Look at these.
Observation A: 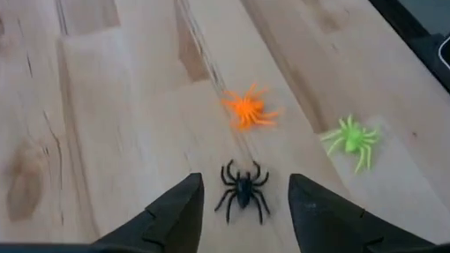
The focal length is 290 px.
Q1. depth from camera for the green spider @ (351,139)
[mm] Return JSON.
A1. {"value_mm": 162}

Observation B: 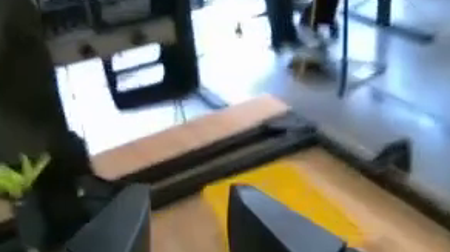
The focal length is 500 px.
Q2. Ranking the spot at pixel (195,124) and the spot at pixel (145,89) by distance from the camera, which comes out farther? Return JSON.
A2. {"value": "spot at pixel (195,124)"}

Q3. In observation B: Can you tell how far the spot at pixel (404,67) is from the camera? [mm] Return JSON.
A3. {"value_mm": 2972}

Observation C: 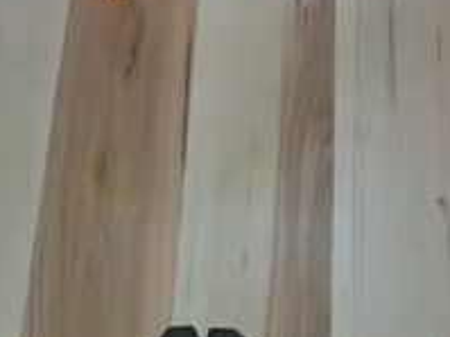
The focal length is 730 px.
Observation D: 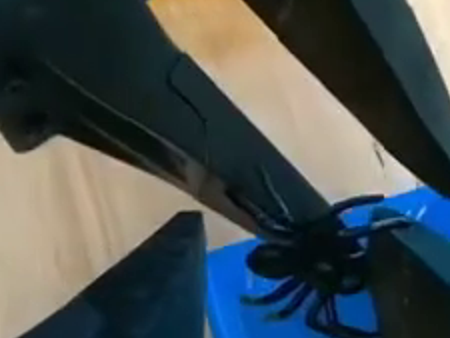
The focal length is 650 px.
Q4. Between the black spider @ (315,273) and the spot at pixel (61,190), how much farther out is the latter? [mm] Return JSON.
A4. {"value_mm": 173}

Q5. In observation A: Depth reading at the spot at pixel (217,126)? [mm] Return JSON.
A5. {"value_mm": 164}

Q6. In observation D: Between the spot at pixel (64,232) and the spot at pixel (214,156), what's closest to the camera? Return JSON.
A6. {"value": "spot at pixel (214,156)"}

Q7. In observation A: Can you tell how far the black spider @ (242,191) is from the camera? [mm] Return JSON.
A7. {"value_mm": 144}

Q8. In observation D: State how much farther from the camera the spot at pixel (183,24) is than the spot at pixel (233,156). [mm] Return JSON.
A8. {"value_mm": 207}

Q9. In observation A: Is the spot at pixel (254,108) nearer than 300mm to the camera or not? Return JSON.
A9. {"value": true}

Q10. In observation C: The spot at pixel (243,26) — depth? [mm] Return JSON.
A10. {"value_mm": 244}

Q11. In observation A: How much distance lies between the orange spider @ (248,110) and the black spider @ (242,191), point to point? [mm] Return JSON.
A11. {"value_mm": 49}

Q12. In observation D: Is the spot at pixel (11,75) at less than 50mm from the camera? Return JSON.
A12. {"value": false}

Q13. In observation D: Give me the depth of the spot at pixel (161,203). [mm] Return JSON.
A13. {"value_mm": 294}

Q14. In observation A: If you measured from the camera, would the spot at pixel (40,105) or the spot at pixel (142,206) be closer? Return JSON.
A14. {"value": "spot at pixel (142,206)"}

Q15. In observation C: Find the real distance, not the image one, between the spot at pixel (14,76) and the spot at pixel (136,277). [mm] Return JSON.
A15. {"value_mm": 82}

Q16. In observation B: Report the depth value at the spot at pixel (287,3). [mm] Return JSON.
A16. {"value_mm": 2860}

